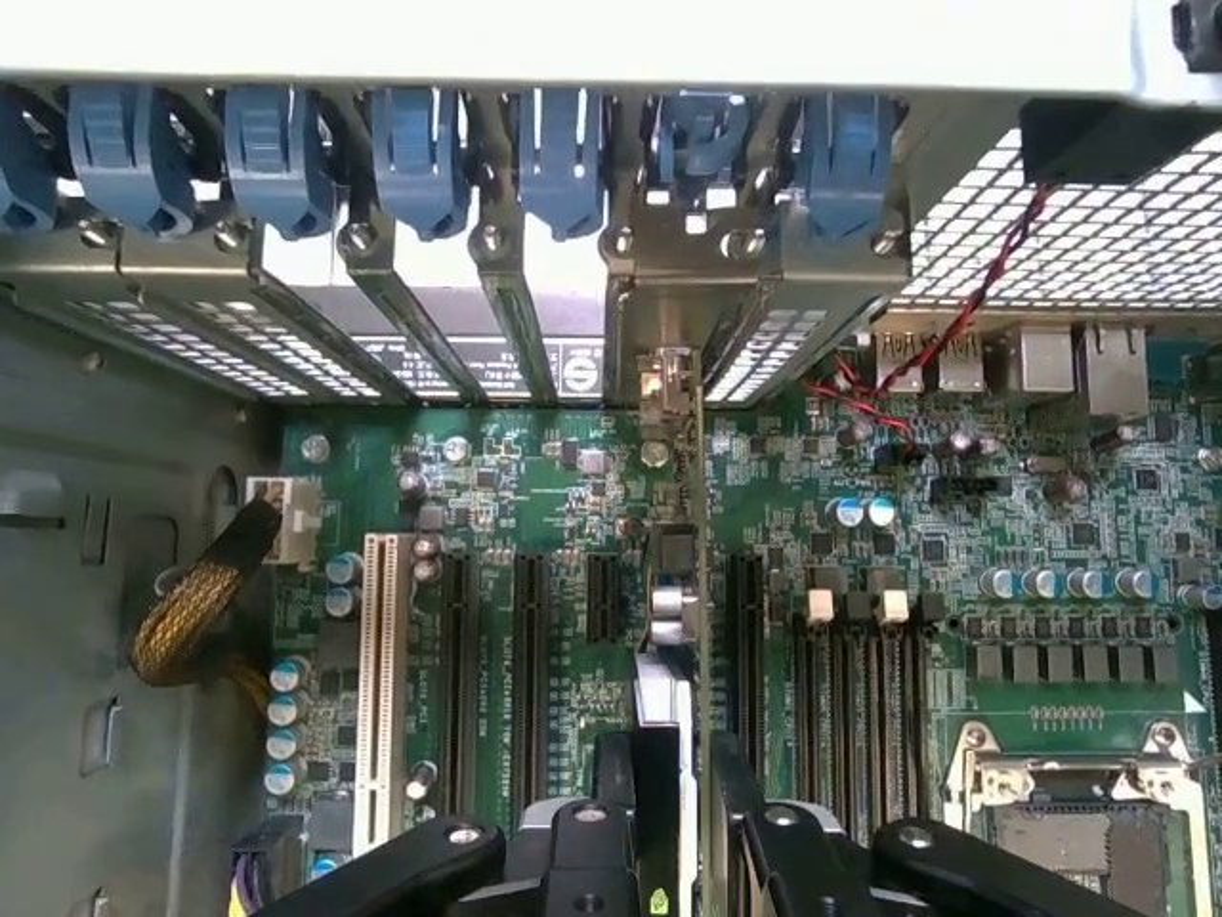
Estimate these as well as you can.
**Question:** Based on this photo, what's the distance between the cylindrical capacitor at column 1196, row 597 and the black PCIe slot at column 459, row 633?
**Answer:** 216 mm.

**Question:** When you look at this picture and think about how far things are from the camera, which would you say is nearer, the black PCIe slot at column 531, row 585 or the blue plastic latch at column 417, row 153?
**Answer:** The blue plastic latch.

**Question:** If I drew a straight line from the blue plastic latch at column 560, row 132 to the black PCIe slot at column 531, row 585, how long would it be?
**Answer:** 142 mm.

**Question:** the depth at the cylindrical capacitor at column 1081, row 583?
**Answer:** 216 mm.

